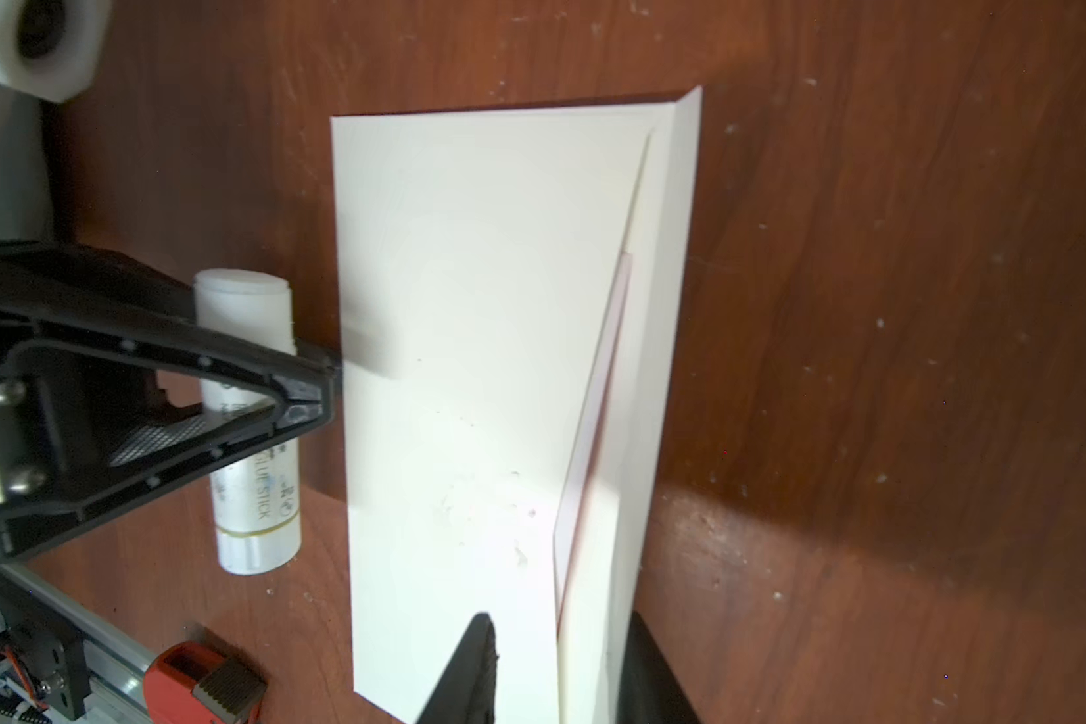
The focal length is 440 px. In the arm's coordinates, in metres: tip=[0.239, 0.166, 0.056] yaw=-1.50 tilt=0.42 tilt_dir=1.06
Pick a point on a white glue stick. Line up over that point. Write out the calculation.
White glue stick: pixel (240, 300)
Spot straight below the gripper: (602, 520)
Offset right in the image ≈ -0.096 m
Offset up in the image ≈ 0.064 m
Image right, in the arm's axes = (cos(yaw), sin(yaw)) = (cos(-1.50), sin(-1.50)) = (0.071, -0.997)
Image up, in the arm's axes = (-sin(yaw), cos(yaw)) = (0.997, 0.071)
Move = offset right · image right + offset up · image up = -0.096 · (0.071, -0.997) + 0.064 · (0.997, 0.071) = (0.057, 0.100) m
Goal = tip + move = (0.239, 0.166) + (0.057, 0.100) = (0.296, 0.266) m
Length of the move = √(0.057² + 0.100²) = 0.115 m
Lined up before the move (within 0.02 m)? 0.115 ≥ 0.02, so no
